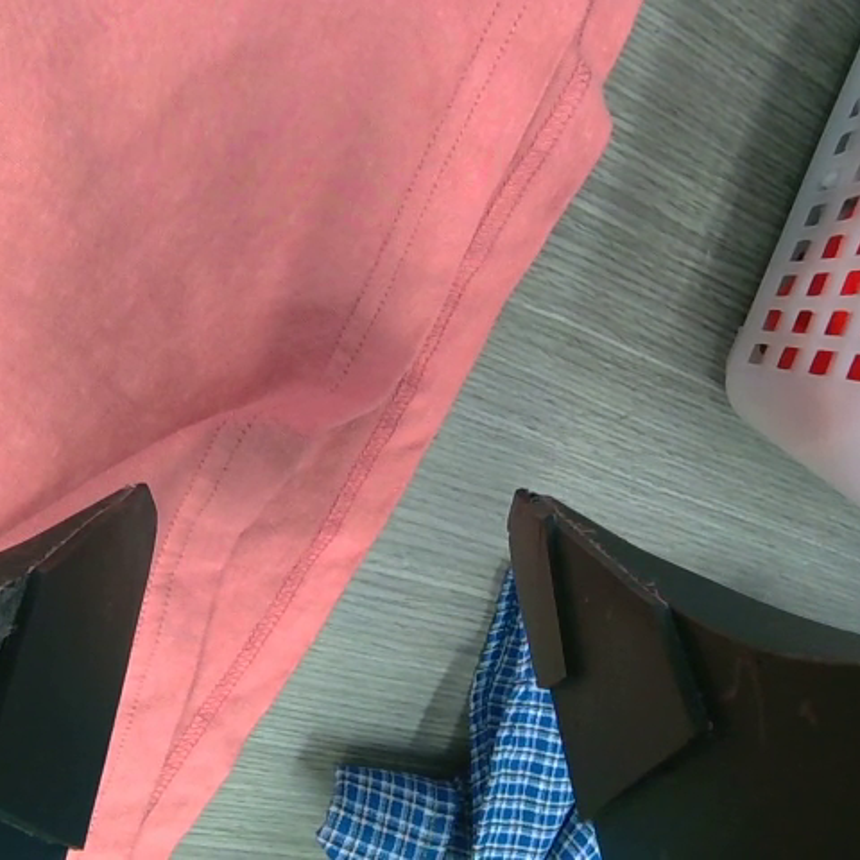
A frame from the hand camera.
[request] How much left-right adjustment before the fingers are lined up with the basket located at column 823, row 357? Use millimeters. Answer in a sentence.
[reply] To line the gripper up with the basket located at column 823, row 357, it needs to move 126 millimetres right.
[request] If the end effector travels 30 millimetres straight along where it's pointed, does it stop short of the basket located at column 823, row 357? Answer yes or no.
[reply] Yes
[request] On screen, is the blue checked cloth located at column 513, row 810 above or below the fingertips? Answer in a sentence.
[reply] The blue checked cloth located at column 513, row 810 appears below the fingertips in the camera image.
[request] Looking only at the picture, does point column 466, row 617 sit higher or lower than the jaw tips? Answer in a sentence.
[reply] Point column 466, row 617 is lower in the picture.
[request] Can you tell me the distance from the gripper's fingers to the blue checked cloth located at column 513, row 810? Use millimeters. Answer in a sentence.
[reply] The gap from the gripper tips to the blue checked cloth located at column 513, row 810 is around 128 millimetres.
